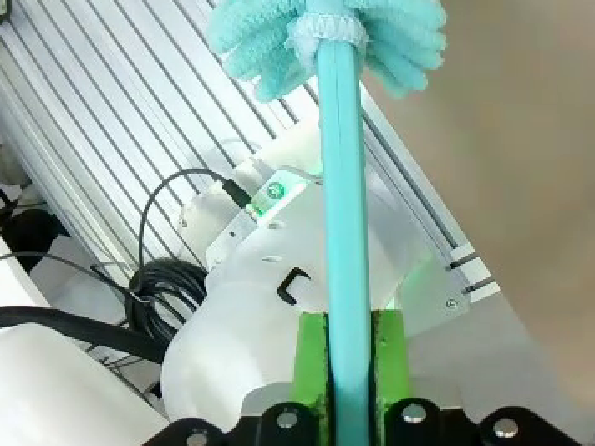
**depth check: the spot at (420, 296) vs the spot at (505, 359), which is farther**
spot at (505, 359)

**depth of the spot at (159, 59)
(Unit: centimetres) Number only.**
57.8

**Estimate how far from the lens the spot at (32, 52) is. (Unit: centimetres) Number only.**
64.5

